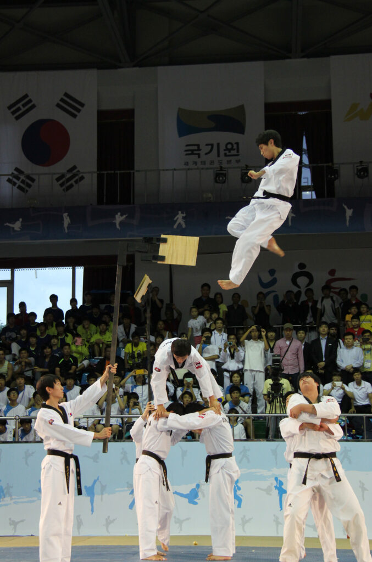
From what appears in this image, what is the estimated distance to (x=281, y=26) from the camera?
1678cm

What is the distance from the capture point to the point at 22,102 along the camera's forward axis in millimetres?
16203

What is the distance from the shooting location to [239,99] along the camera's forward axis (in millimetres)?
15750

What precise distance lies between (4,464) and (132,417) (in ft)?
6.69

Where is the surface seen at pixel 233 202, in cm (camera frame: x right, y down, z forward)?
(103, -170, 1412)

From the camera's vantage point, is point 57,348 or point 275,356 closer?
point 275,356

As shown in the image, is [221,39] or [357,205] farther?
[221,39]

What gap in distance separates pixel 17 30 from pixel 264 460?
44.3 ft

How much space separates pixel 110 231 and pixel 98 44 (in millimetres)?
6011

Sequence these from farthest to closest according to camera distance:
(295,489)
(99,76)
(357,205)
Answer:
1. (99,76)
2. (357,205)
3. (295,489)

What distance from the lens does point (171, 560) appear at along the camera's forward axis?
676 centimetres

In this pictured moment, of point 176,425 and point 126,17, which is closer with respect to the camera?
point 176,425

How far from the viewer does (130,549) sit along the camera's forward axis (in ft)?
25.8

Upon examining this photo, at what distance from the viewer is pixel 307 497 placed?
5910 millimetres

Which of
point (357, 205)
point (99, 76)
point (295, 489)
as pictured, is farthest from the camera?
point (99, 76)

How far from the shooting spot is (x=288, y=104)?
54.5 feet

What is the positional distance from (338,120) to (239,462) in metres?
9.38

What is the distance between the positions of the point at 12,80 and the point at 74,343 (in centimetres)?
722

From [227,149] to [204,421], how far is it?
32.6 ft

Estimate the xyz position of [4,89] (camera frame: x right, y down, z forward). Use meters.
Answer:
(-4.49, -4.76, 16.27)

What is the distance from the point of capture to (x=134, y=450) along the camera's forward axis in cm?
929

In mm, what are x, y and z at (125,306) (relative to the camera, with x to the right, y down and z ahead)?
(-1357, 574, 14734)

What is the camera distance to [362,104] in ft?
50.4
